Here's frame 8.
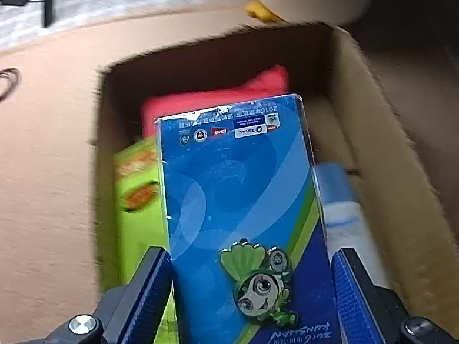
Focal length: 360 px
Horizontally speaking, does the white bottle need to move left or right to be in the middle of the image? left
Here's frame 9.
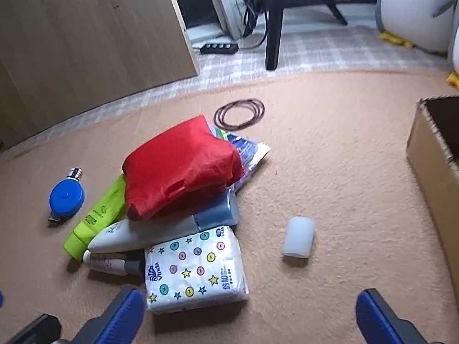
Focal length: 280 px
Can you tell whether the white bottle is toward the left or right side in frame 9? left
